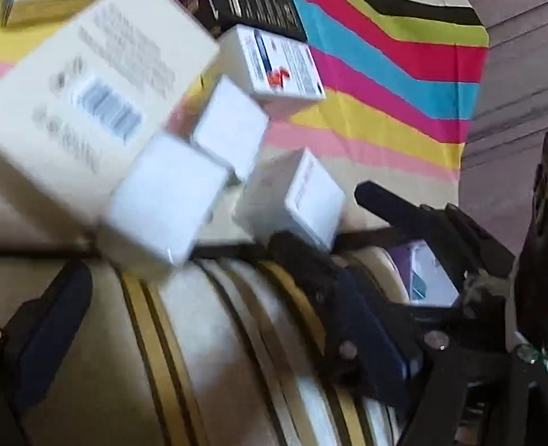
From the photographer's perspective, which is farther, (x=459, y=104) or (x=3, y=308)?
(x=459, y=104)

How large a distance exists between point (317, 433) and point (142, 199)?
0.121 meters

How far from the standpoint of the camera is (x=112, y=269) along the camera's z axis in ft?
0.439

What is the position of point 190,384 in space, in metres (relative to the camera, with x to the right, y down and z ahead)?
(-0.028, 0.059, 0.117)

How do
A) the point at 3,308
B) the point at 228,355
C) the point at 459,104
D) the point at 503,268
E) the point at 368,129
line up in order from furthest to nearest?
the point at 459,104 > the point at 368,129 > the point at 503,268 > the point at 228,355 > the point at 3,308

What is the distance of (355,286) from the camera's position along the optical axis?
0.335ft

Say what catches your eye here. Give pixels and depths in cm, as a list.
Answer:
- white lettered box (297, 195): 17.2 cm
- cream striped cushion (181, 385): 11.5 cm
- large cream box (89, 92): 9.3 cm

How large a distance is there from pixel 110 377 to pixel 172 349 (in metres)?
0.027

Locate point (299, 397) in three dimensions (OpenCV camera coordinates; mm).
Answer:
(14, 76, 142)

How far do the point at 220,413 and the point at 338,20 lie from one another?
0.399m

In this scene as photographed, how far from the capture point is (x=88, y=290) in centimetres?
10.1

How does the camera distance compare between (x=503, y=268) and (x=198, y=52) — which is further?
(x=503, y=268)

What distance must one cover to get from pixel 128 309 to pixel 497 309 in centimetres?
16.1

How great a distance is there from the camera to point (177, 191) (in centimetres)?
11.9

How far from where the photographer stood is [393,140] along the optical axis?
0.387 m

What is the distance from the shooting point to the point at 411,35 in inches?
20.18

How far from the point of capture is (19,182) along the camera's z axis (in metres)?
0.085

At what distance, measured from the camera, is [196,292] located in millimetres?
150
